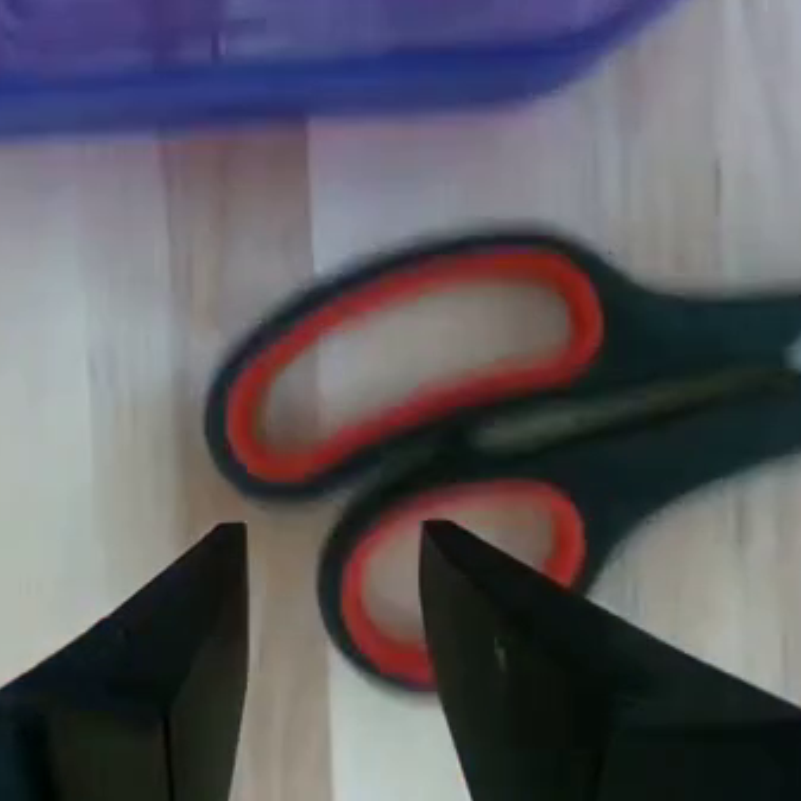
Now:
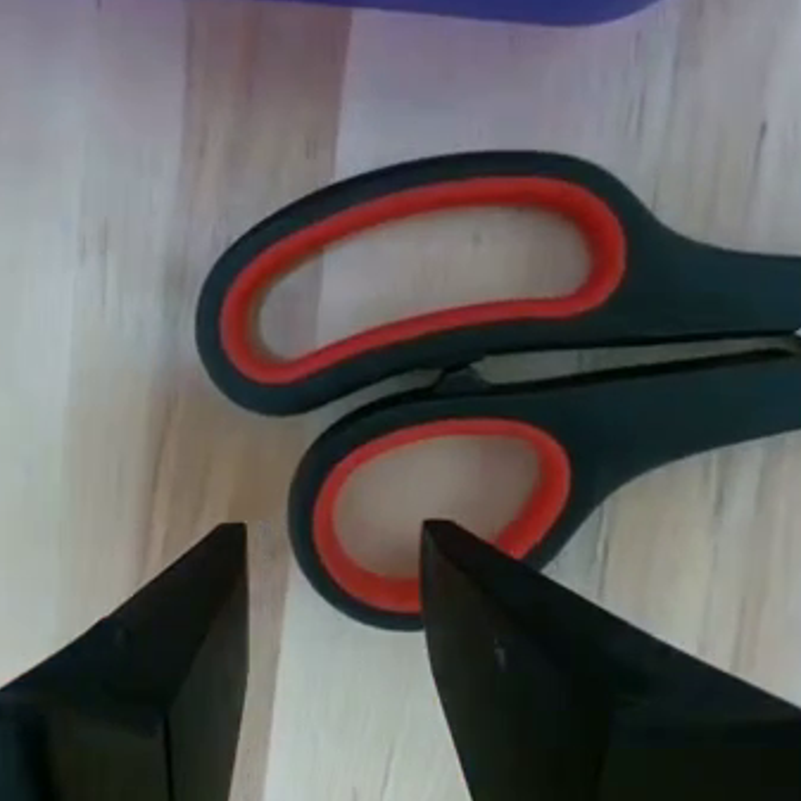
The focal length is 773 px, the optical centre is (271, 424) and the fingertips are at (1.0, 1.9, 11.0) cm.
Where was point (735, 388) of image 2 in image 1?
[732, 426]
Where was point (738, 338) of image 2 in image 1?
[725, 377]
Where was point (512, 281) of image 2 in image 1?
[498, 351]
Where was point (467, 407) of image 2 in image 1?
[472, 470]
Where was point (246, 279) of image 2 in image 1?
[246, 383]
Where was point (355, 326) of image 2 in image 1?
[355, 413]
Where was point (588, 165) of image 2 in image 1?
[552, 234]
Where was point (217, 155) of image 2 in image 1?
[205, 275]
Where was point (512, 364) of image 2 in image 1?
[512, 427]
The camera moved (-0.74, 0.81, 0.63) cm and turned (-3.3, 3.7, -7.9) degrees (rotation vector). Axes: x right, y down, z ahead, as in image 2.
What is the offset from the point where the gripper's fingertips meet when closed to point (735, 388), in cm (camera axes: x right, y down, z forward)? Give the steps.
In image 1: (732, 426)
Lens distortion: small
Without the rotation = (732, 426) rotated by (3.3, -3.7, 7.9) degrees = (665, 440)
Shift in x = 665 − 735 = -70 px
Pixels from centre = 665 − 271 = 394 px
Depth = (focal length × move right − pixels from centre × move ahead) ÷ shift = (773 × (-0.74) − 394 × 0.63) ÷ (-70) = (-572.02 − 248.22) ÷ (-70) = -820.24 ÷ (-70) = 11.7 cm
Right of the camera = (x − centre x) × depth ÷ focal length = (735 − 271) × 11.7 ÷ 773 = 7.0 cm
Down from the camera = (y − centre y) × depth ÷ focal length = (388 − 424) × 11.7 ÷ 773 = -0.5 cm
Offset = (right, down, depth) − fingertips = (7.0, -0.5, 11.7) − (1.0, 1.9, 11.0) = (6.0, -2.4, 0.7) cm
If I closed now, would that point be between the fingertips? no
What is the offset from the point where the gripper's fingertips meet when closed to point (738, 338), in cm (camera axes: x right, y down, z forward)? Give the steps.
In image 1: (725, 377)
Lens distortion: small
Without the rotation = (725, 377) rotated by (3.3, -3.7, 7.9) degrees = (667, 392)
Shift in x = 667 − 738 = -71 px
Pixels from centre = 667 − 271 = 396 px
Depth = (focal length × move right − pixels from centre × move ahead) ÷ shift = (773 × (-0.74) − 396 × 0.63) ÷ (-71) = (-572.02 − 249.48) ÷ (-71) = -821.5 ÷ (-71) = 11.6 cm
Right of the camera = (x − centre x) × depth ÷ focal length = (738 − 271) × 11.6 ÷ 773 = 7.0 cm
Down from the camera = (y − centre y) × depth ÷ focal length = (338 − 424) × 11.6 ÷ 773 = -1.3 cm
Offset = (right, down, depth) − fingertips = (7.0, -1.3, 11.6) − (1.0, 1.9, 11.0) = (6.0, -3.2, 0.6) cm
If I closed now, would that point be between the fingertips? no
